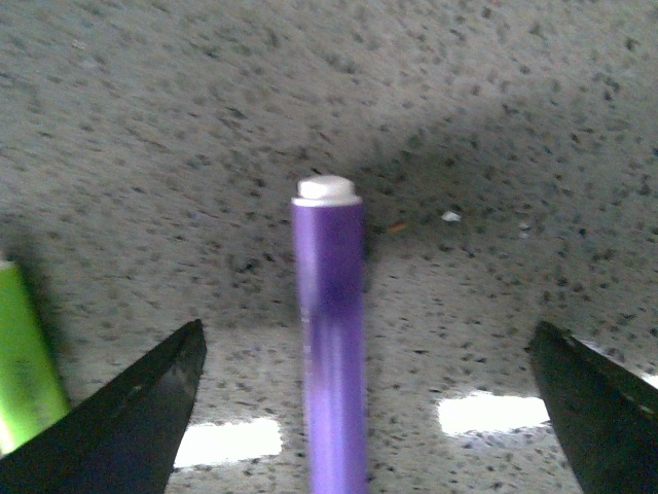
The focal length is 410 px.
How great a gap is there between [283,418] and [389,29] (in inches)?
4.03

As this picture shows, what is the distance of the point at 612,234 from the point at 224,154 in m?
0.096

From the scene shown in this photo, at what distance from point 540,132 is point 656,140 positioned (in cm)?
2.7

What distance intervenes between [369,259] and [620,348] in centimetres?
6.8

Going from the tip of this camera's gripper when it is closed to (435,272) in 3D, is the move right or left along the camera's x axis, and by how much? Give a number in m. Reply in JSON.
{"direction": "right", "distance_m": 0.018}

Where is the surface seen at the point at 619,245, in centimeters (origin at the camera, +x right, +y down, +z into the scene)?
(7.1, -0.2, 9.9)

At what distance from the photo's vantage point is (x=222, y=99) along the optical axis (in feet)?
0.317

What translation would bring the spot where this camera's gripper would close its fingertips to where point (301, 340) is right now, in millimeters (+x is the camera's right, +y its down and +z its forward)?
(-16, 2, 7)

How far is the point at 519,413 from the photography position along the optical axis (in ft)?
0.359

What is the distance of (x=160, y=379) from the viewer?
7.7 centimetres

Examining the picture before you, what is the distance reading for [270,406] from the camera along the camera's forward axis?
0.114 metres

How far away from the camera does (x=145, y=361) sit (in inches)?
3.19

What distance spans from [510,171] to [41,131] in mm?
115

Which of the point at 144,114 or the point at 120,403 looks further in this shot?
the point at 144,114

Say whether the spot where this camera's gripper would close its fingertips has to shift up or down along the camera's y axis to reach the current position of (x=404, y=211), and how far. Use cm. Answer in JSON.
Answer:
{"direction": "up", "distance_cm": 3.2}

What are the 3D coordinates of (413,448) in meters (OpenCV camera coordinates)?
(0.024, 0.054, 0.114)

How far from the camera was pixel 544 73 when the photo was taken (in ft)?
0.301

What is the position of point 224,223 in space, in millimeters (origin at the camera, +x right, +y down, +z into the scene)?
(-26, -7, 102)

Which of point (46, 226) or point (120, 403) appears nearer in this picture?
point (120, 403)

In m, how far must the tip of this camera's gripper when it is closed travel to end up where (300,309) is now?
0.018

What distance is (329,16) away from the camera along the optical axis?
0.092m

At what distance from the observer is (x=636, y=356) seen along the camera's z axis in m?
0.104

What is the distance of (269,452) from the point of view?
0.117 m
